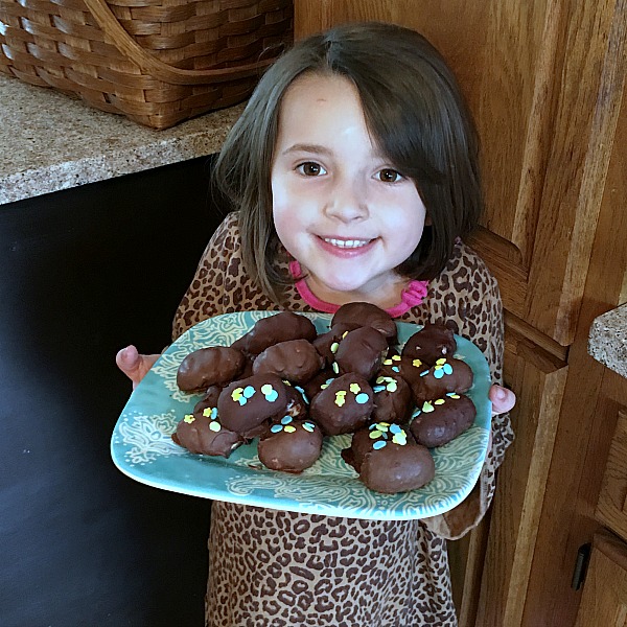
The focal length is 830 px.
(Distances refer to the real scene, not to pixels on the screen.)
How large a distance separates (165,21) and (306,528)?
0.71 m

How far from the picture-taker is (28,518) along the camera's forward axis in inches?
53.7

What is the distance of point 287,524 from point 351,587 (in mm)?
134

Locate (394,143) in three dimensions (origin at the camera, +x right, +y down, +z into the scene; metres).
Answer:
(0.09, -0.19, 0.93)

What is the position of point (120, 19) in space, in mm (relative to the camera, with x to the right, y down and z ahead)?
(-263, -402, 1140)

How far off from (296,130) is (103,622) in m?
1.07

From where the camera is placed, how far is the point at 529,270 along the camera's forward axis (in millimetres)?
1033

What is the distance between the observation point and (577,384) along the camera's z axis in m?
1.07

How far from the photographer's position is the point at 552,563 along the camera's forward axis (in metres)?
1.23

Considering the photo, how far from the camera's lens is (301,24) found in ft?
3.89

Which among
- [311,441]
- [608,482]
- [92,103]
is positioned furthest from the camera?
[92,103]

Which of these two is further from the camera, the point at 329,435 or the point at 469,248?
the point at 469,248

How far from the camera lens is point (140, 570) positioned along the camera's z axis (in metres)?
1.57

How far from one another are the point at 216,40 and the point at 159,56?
0.10m

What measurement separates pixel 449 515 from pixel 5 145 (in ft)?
2.64

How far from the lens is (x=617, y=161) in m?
0.89

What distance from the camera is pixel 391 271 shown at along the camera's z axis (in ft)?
3.60

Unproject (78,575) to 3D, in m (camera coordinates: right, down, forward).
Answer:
(-0.42, 0.47, 1.49)

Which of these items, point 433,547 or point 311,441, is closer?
point 311,441

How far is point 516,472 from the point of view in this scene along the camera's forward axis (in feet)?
3.90

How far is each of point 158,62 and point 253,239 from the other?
28cm

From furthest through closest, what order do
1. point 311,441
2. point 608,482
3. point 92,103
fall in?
point 92,103
point 608,482
point 311,441
